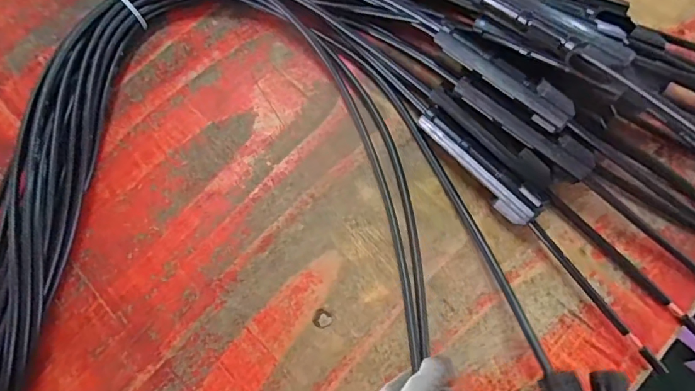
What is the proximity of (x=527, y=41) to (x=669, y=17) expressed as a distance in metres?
0.251

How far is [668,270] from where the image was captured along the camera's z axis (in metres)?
0.474

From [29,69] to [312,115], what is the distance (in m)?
0.353

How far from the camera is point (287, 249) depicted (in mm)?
486

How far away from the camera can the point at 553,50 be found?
45.4 cm

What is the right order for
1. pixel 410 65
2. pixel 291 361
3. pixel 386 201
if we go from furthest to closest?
pixel 410 65
pixel 386 201
pixel 291 361

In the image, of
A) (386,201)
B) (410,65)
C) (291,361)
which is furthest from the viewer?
(410,65)

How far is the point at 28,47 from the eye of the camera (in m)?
0.577

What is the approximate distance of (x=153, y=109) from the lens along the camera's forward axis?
0.547 meters

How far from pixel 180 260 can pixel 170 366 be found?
0.341ft

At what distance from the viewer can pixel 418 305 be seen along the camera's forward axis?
0.448 metres

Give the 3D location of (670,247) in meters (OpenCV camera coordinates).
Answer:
(0.316, 0.051, 0.471)

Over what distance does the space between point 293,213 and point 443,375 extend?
0.219 meters

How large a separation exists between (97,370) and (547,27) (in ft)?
1.777

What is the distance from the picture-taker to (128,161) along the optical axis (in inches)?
20.53

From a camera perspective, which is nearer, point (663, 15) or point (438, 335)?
point (438, 335)

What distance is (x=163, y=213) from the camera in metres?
0.499

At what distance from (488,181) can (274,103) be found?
25.5 centimetres

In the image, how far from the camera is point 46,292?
0.442 metres

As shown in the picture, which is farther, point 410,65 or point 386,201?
point 410,65

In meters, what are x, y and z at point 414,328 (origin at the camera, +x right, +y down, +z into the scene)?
(0.062, 0.124, 0.437)

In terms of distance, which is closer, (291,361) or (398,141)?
(291,361)

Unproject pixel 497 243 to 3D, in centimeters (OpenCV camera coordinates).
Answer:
(15.4, 5.0, 49.1)
